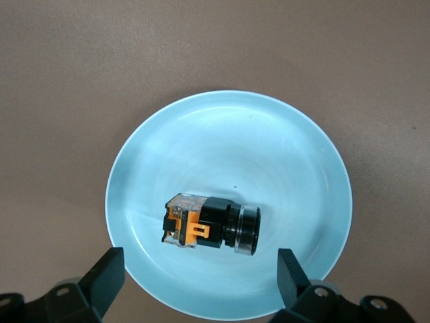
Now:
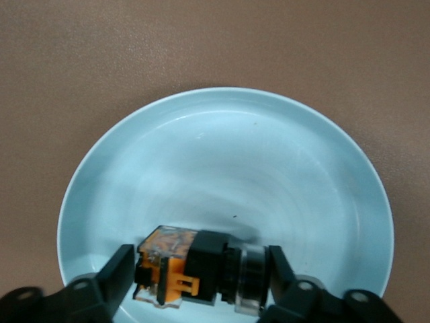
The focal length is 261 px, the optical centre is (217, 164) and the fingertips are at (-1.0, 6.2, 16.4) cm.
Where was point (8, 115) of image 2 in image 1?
[67, 110]
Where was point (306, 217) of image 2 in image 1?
[289, 188]
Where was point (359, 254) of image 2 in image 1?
[329, 217]
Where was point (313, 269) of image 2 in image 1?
[295, 228]
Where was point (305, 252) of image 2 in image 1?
[288, 214]
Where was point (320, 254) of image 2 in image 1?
[300, 216]
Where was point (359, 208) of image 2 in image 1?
[329, 183]
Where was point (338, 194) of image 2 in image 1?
[314, 171]
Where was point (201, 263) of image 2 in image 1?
[211, 216]
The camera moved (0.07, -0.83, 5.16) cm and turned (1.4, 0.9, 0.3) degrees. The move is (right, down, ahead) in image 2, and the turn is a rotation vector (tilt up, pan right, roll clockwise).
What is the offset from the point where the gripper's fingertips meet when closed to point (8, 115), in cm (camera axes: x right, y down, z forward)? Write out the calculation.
In image 1: (67, 110)
Lens distortion: small
Without the rotation = (67, 110) rotated by (-1.4, -0.9, -0.3) degrees = (62, 117)
Disparity in x = 62 - 8 = 54 px
Pixels from centre = 62 - 217 = -155 px
Depth = (focal length * move right - pixels from centre * move ahead) / disparity = (261 * 0.07 - (-155) * 5.16) / 54 = (18.27 - (-799.8)) / 54 = 818.07 / 54 = 15.1 cm
Right of the camera = (x - centre x) * depth / focal length = (8 - 217) * 15.1 / 261 = -12.1 cm
Down from the camera = (y - centre y) * depth / focal length = (115 - 164) * 15.1 / 261 = -2.8 cm
From the fingertips = (right, down, depth) - fingertips = (-12.1, -2.8, 15.1) - (-1.0, 6.2, 16.4) = (-11.1, -9.0, -1.3) cm
Between the fingers? no
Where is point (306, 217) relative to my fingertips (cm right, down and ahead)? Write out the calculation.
In image 1: (289, 188)
Lens distortion: small
Without the rotation = (289, 188) rotated by (-1.4, -0.9, -0.3) degrees = (285, 194)
Disparity in y = 194 - 217 = -23 px
Pixels from centre = 194 - 164 = 30 px
Depth = (focal length * move down - pixels from centre * move ahead) / disparity = (261 * (-0.83) - 30 * 5.16) / (-23) = (-216.63 - 154.8) / (-23) = -371.43 / (-23) = 16.1 cm
Right of the camera = (x - centre x) * depth / focal length = (306 - 217) * 16.1 / 261 = 5.5 cm
Down from the camera = (y - centre y) * depth / focal length = (217 - 164) * 16.1 / 261 = 3.3 cm
From the fingertips = (right, down, depth) - fingertips = (5.5, 3.3, 16.1) - (-1.0, 6.2, 16.4) = (6.5, -2.9, -0.3) cm
Between the fingers? no
